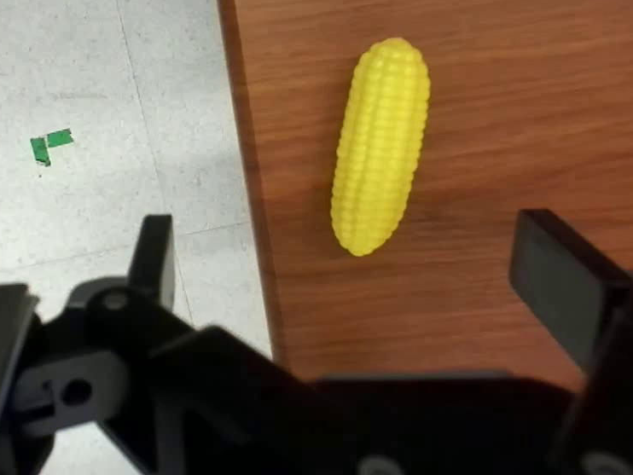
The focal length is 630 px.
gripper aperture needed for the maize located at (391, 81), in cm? 3.2 cm
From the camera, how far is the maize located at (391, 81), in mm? 242 mm
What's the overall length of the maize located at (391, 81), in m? 0.092 m
